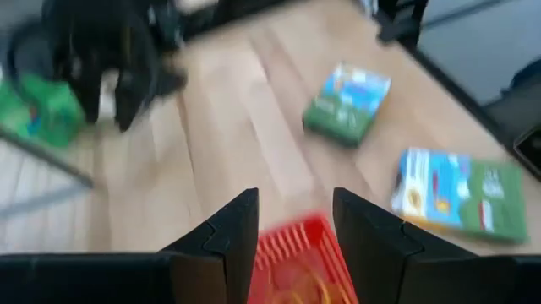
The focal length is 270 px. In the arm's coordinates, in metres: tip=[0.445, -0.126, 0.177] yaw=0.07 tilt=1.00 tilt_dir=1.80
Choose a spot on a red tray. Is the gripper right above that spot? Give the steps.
Red tray: pixel (301, 275)
Spot straight below the gripper: (329, 285)
Error right in the picture: about -0.024 m
Error up in the picture: about 0.010 m
Picture right, in the arm's axes = (cos(yaw), sin(yaw)) = (cos(0.07), sin(0.07)) = (0.998, 0.070)
Picture up, in the arm's axes = (-sin(yaw), cos(yaw)) = (-0.070, 0.998)
Move = error right * picture right + error up * picture up = -0.024 * (0.998, 0.070) + 0.010 * (-0.070, 0.998) = (-0.025, 0.008) m
Target = tip + move = (0.445, -0.126) + (-0.025, 0.008) = (0.420, -0.118) m
Distance to move = sqrt((-0.025)^2 + 0.008^2) = 0.026 m
Lined up (within 0.02 m)? 0.026 >= 0.02, so no
